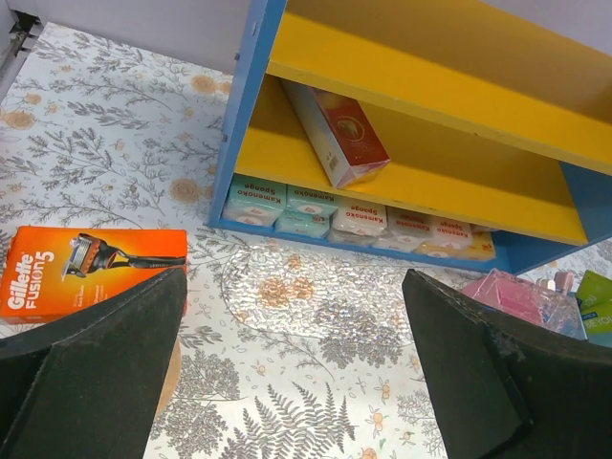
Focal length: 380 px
### the surface at [146, 355] or the surface at [149, 84] nearer to camera
The surface at [146, 355].

### Depth reading at the surface at [349, 327] in millimeters?
About 495 mm.

### How much distance separates the camera from the surface at [402, 238] in millimeters?
About 522 mm.

### I'd like to know which is nearer the camera: the surface at [567, 211] or the surface at [576, 147].
The surface at [576, 147].

### Less than 300 mm between the lens and the surface at [211, 110]?
No.

### how far apart the surface at [576, 147] and the surface at [349, 327]
Measure in millimeters.
About 319 mm.

